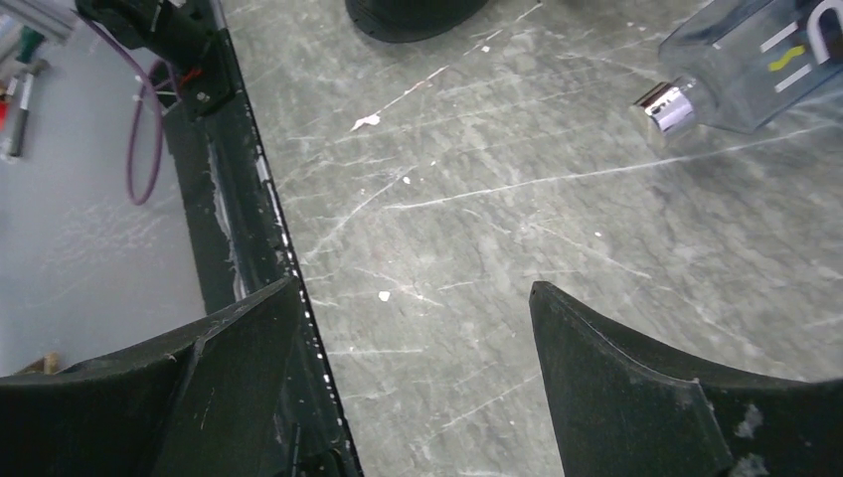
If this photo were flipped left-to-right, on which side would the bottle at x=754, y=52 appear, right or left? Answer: left
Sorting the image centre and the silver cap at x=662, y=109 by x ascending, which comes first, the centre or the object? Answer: the centre
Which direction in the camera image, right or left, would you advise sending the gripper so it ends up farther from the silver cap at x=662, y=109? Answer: left
